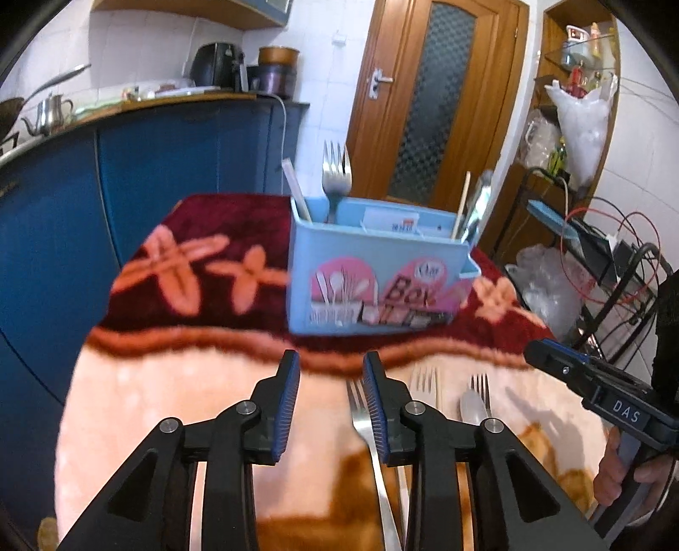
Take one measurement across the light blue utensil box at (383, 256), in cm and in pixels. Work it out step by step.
Physical size ≈ 12.5 cm
Endpoints: (380, 334), (386, 202)
Size in the image = √((386 - 380)² + (334 - 202)²) = 132 px
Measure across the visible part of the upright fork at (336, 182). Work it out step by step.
Physical size ≈ 2.6 cm
Endpoints: (321, 182), (352, 182)
Size in the image = 352 - 321 = 31 px
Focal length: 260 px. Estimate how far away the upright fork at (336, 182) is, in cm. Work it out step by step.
Depth = focal length × physical size / size in the image = 260 × 2.6 / 31 = 21.8 cm
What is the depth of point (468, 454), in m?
0.063
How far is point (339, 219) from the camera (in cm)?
23.1
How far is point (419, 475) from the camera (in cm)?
5.1
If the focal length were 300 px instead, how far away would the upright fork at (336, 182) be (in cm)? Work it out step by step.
Depth = focal length × physical size / size in the image = 300 × 2.6 / 31 = 25.2 cm
